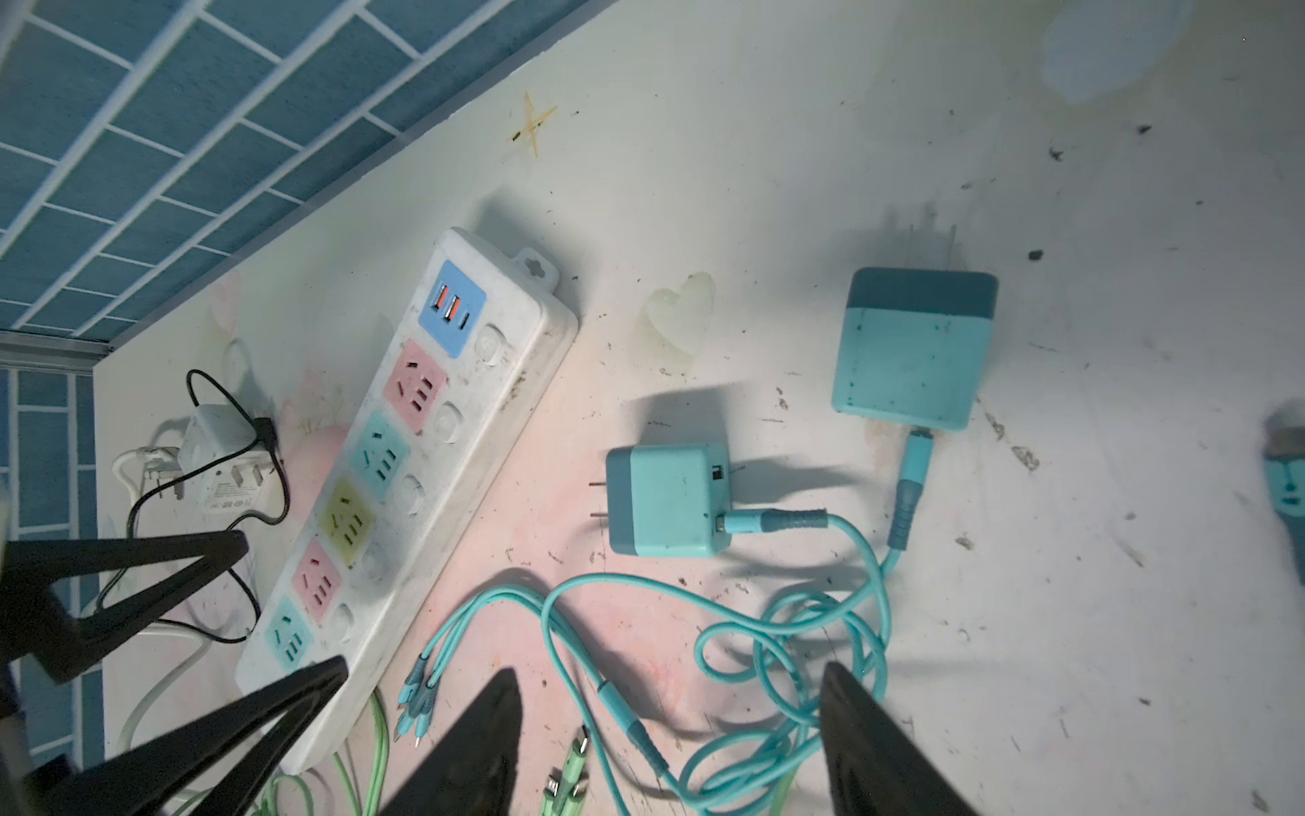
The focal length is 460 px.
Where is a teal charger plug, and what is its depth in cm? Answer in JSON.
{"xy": [668, 483], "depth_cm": 17.6}
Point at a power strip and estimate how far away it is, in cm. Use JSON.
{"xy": [486, 330], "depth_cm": 21.4}
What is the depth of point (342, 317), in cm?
31.7
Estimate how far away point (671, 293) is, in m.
0.209
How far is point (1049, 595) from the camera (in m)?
0.148
